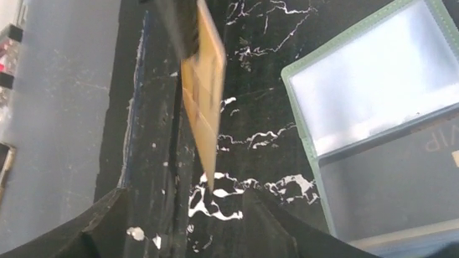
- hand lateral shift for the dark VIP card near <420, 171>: 12.5 centimetres right
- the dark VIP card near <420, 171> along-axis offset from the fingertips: 3.1 centimetres
